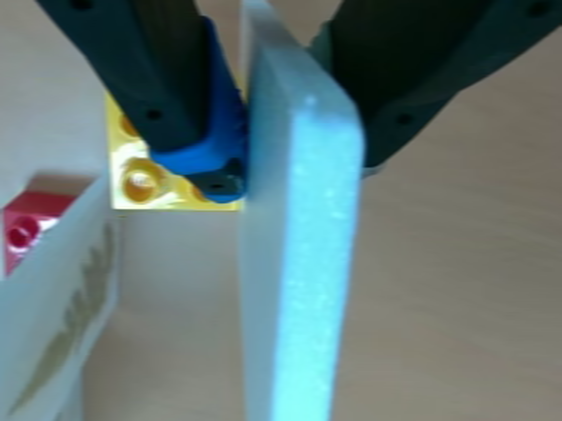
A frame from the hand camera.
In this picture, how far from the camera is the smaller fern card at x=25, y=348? 12.4 cm.
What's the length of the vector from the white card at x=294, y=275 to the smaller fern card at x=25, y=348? 8.4 cm.
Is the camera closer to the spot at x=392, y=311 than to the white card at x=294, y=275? No.
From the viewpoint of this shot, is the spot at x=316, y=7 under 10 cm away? No.
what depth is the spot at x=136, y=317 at 23.4 cm.
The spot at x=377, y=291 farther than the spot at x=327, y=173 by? 17.0 cm.
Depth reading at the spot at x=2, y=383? 11.3 cm.
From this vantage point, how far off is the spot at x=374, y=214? 22.4 cm.
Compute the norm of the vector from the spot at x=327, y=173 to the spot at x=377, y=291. 17.8 cm.
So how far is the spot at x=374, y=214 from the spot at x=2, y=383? 15.0 cm.
